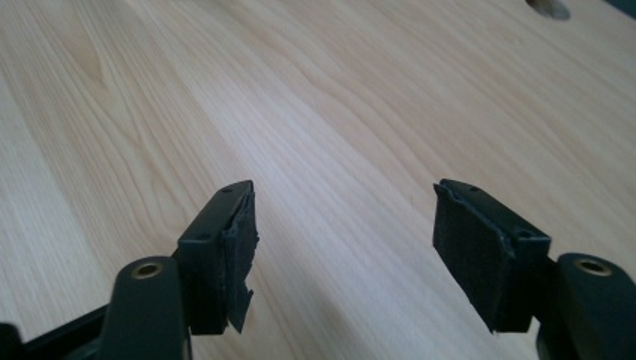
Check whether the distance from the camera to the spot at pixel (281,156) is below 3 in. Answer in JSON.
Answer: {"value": false}
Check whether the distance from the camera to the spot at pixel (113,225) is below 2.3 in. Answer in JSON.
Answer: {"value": false}
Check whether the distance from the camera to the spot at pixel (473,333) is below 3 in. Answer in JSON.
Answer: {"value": false}
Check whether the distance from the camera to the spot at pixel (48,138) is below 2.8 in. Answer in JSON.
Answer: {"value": false}
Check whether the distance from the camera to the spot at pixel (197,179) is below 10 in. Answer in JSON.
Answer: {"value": true}
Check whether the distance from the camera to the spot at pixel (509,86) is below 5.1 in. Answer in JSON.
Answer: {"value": false}
